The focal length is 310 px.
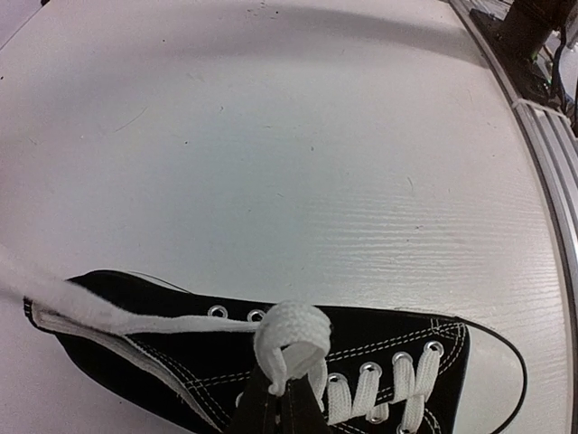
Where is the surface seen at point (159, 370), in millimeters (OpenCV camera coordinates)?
(-49, 63, 105)

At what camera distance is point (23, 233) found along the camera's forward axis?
6.80 inches

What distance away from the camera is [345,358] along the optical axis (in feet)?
0.389

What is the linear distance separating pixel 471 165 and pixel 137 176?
0.843ft

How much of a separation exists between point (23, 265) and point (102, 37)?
0.274m

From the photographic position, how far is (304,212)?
0.191 metres

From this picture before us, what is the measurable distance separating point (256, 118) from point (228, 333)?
158 mm

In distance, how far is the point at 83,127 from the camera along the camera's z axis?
21.8cm

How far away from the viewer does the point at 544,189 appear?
0.212 meters

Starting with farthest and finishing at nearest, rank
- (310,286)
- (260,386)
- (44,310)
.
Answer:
(310,286)
(44,310)
(260,386)

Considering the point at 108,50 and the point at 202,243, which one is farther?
the point at 108,50

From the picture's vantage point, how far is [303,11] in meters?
0.308

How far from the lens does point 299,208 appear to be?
0.192m

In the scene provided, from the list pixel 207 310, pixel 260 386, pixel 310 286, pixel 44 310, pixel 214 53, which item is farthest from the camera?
pixel 214 53

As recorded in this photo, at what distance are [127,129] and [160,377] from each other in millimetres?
187

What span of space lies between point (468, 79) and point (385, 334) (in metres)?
0.293

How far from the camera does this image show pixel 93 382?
13.6cm

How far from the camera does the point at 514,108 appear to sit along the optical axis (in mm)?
259

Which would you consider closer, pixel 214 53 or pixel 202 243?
pixel 202 243

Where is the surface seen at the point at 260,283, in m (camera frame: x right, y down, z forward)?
(-0.012, 0.040, 0.169)

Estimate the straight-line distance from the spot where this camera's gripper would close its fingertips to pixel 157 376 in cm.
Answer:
5.3

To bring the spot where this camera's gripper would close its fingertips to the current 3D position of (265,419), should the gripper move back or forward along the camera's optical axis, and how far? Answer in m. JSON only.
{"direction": "back", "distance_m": 0.033}

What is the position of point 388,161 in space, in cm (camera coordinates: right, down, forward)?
(7.8, -3.6, 21.3)

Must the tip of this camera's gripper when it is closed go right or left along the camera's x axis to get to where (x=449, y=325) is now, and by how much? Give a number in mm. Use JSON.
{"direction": "right", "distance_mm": 82}

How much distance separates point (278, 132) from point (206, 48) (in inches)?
5.24

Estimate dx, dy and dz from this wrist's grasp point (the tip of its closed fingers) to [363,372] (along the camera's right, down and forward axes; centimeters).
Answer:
(3.3, 1.4, 1.7)

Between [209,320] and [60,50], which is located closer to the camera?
[209,320]
